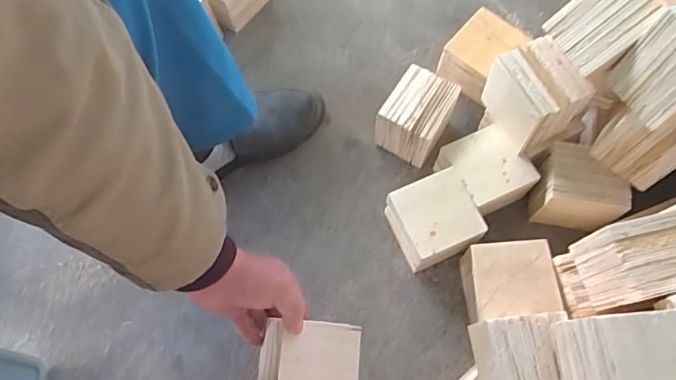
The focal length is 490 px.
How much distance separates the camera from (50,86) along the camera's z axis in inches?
10.19

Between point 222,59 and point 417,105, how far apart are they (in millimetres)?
280

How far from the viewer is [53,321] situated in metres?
0.64

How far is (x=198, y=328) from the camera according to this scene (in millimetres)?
652

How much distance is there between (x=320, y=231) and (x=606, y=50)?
1.335 ft

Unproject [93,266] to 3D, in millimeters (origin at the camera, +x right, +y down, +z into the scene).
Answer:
(-335, 105, 673)

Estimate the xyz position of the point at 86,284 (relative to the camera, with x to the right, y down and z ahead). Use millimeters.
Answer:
(-342, 129, 668)

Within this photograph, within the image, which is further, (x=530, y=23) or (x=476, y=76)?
(x=530, y=23)

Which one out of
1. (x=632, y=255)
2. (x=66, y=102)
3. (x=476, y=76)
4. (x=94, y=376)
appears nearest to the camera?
(x=66, y=102)

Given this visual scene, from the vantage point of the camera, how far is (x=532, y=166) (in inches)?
25.24

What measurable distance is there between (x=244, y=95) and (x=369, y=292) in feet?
1.01

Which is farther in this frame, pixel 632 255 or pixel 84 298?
pixel 84 298

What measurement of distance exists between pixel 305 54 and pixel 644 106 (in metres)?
0.49

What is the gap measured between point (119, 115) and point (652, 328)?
0.43 m

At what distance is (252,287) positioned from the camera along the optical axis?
18.93 inches

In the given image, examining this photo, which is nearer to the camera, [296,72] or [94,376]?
[94,376]

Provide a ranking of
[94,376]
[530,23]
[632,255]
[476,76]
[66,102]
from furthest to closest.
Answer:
[530,23]
[476,76]
[94,376]
[632,255]
[66,102]

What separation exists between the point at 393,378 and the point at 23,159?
0.49 meters

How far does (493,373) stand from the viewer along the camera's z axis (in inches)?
18.24

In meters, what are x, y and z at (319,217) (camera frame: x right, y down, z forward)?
(-0.026, 0.039, 0.687)

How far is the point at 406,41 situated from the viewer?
0.80 m

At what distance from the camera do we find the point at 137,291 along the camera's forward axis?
667 mm

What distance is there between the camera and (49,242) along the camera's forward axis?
0.71m
